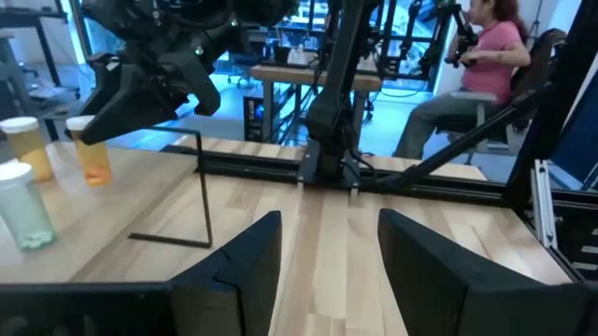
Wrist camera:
(1) Would the hand remain short of the white cap at (x=21, y=124) following a 4 in forward move along its axis?
Solution: Yes.
(2) I want to know how far the bottle at (x=23, y=214) is from the camera. Tell me briefly.
Solution: That's 8.3 in.
(3) Do I correct left or right to get aligned with the white cap at (x=21, y=124)? Tell me briefly.
Solution: The answer is left.
(4) Should you shift left or right to be lined up with the bottle at (x=23, y=214)? Tell me briefly.
Solution: That's left.
